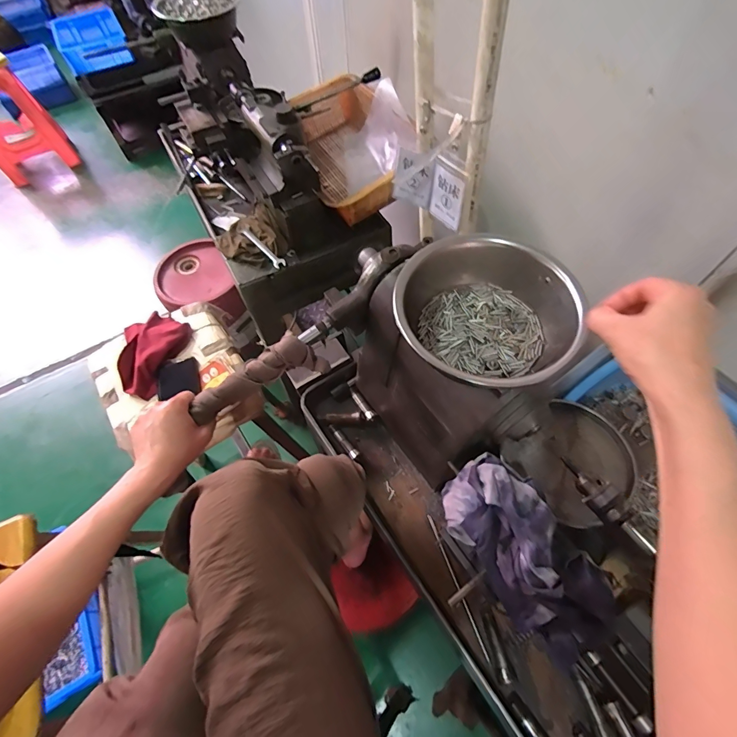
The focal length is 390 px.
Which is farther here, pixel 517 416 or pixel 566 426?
pixel 566 426

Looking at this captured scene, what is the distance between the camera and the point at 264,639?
13.27 inches

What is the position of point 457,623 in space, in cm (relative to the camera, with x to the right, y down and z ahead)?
(12.5, 35.8, 55.0)

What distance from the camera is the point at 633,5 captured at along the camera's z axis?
0.541 m

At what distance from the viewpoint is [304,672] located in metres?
0.330

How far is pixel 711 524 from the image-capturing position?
21.5 centimetres

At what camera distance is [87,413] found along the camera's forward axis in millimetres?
1435

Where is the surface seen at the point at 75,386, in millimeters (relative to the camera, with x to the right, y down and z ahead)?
(-1170, 72, 1569)

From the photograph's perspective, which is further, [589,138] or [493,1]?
[589,138]

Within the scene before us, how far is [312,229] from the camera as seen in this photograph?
2.848ft

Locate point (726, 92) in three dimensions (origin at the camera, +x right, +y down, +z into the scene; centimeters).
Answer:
(47.5, -36.6, 52.1)

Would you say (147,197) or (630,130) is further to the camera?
(147,197)

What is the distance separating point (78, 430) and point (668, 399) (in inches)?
66.35

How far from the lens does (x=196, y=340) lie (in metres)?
0.788

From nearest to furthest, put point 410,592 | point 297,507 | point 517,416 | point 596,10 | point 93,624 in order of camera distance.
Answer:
point 517,416 < point 297,507 < point 596,10 < point 410,592 < point 93,624

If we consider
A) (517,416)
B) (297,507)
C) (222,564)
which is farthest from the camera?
(297,507)

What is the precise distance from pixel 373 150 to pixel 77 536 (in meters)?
1.012

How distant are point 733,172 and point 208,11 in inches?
38.32

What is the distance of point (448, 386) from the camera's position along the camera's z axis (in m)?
0.443

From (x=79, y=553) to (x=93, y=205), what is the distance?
2504mm

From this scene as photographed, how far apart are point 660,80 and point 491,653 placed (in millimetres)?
832

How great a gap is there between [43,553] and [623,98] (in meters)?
0.931

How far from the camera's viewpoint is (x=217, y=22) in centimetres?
80.7
